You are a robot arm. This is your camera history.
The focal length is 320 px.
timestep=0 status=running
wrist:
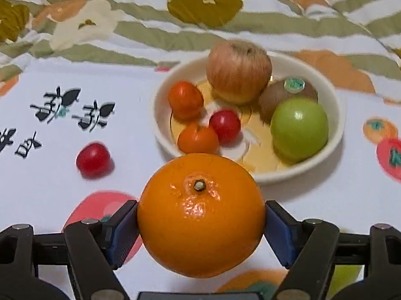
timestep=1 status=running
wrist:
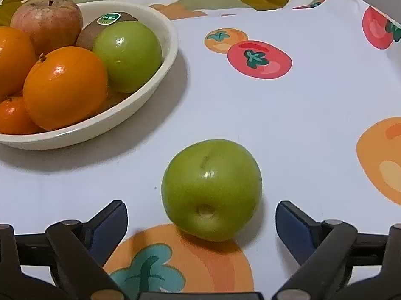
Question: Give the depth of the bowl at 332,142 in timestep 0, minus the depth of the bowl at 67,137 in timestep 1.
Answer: 0.076 meters

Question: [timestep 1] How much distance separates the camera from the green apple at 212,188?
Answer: 0.146 meters

